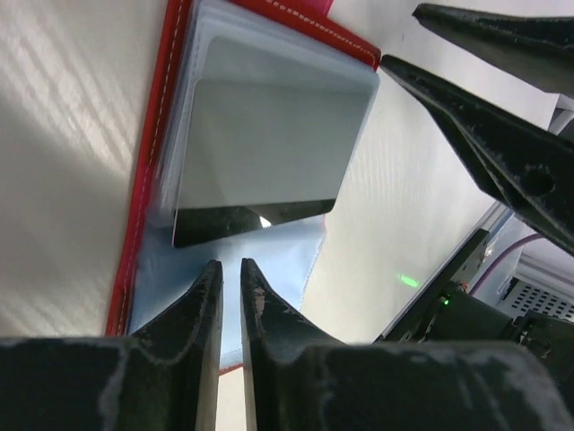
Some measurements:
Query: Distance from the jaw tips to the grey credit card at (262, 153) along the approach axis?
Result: 21 millimeters
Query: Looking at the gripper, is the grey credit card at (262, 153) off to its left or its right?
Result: right
